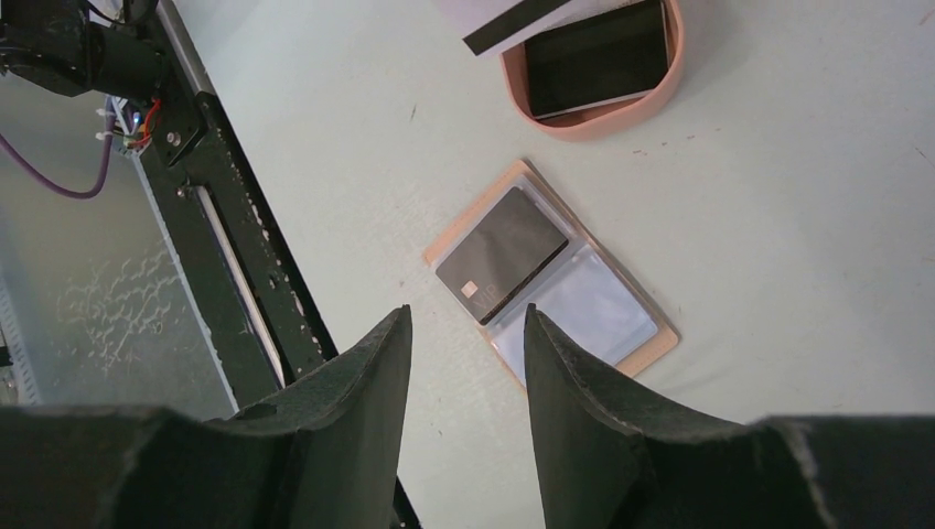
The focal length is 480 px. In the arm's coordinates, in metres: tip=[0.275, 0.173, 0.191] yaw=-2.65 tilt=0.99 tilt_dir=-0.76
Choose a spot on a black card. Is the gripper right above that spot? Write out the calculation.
Black card: pixel (514, 243)
Where the gripper would land: (581, 298)
Offset right in the picture ≈ -0.044 m
Offset up in the picture ≈ 0.036 m
Picture right, in the arm's axes = (cos(yaw), sin(yaw)) = (cos(-2.65), sin(-2.65)) = (-0.882, -0.472)
Picture up, in the arm's axes = (-sin(yaw), cos(yaw)) = (0.472, -0.882)
Move = offset right × picture right + offset up × picture up = -0.044 × (-0.882, -0.472) + 0.036 × (0.472, -0.882) = (0.056, -0.011) m
New position = tip + move = (0.275, 0.173) + (0.056, -0.011) = (0.331, 0.162) m
Length of the move = √(0.056² + (-0.011)²) = 0.057 m
Lined up (within 0.02 m)? 0.057 ≥ 0.02, so no
